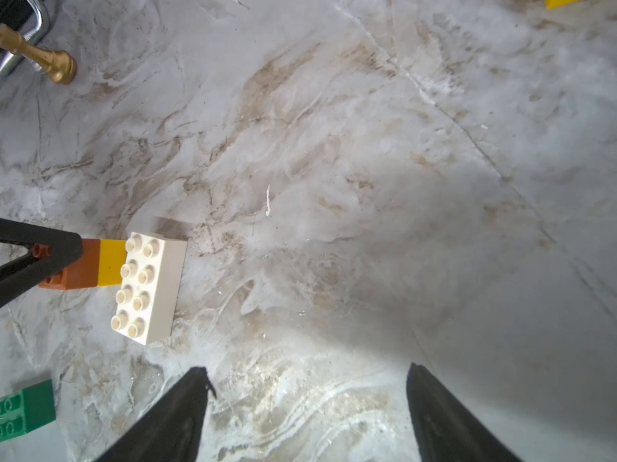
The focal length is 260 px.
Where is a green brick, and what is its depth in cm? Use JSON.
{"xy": [23, 411], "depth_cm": 20.5}
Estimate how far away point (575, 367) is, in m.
0.11
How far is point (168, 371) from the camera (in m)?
0.18
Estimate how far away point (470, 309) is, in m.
0.12
